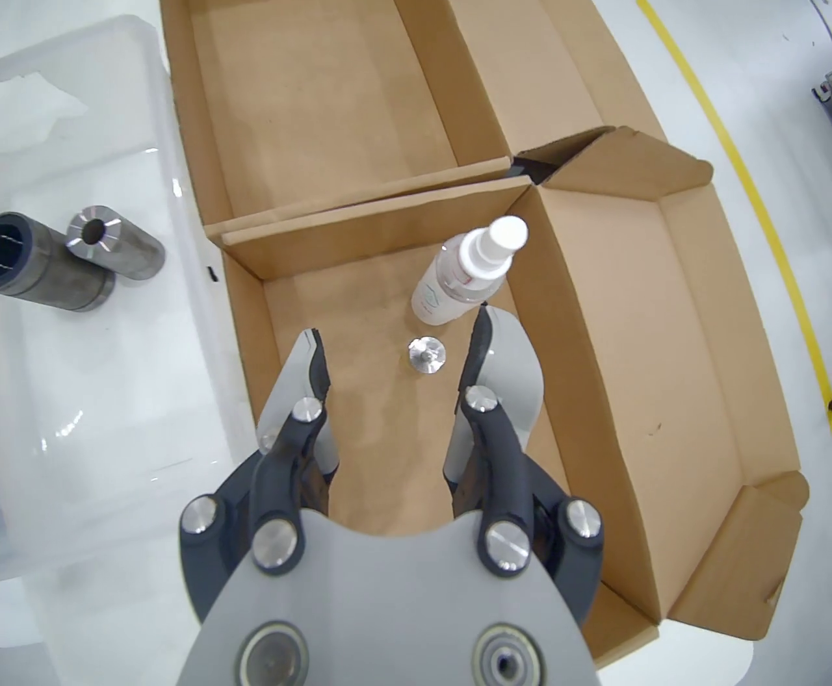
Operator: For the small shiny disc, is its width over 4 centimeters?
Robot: No.
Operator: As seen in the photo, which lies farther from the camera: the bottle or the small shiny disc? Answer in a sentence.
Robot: Between the bottle and the small shiny disc, the more distant from the lens is the small shiny disc.
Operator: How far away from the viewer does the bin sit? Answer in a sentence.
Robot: Along the camera's viewing axis, the bin is 19.6 centimeters out.
